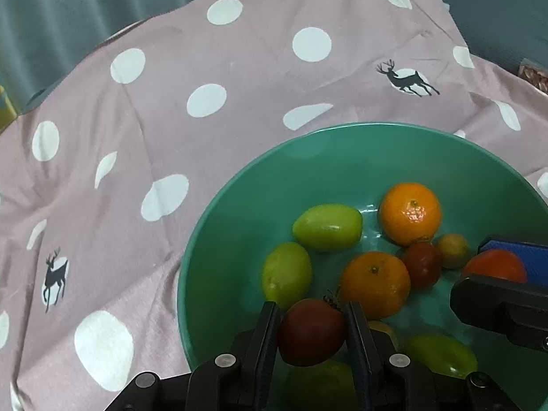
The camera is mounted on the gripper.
<question>With x growing to the right, is centre_x minus the dark red tomato at <496, 263>'s x less than zero?</question>
<answer>yes</answer>
<question>If you covered the half of the photo that does show the part of the cloth at <85, 201>, which half would stay visible, left or right?</question>
<answer>right</answer>
<question>Starting at the camera, which would the arm touch after the shorter straight move, the small red tomato at <311, 330> or the small yellow fruit at <454, 246>?</question>
<answer>the small red tomato</answer>
<question>After the wrist spins the camera half a turn around its viewing axis, where would the small red tomato at <311, 330> be relative to the small yellow fruit at <454, 246>: left or right?</question>
<answer>right</answer>
<question>If the robot was trying to centre the dark red tomato at <496, 263>, did its aim overshoot to the right?</question>
<answer>no</answer>
<question>Turn the picture a full 360 degrees. Is the small yellow fruit at <454, 246> now to the right or left of the small red tomato at <311, 330>?</question>
<answer>right</answer>
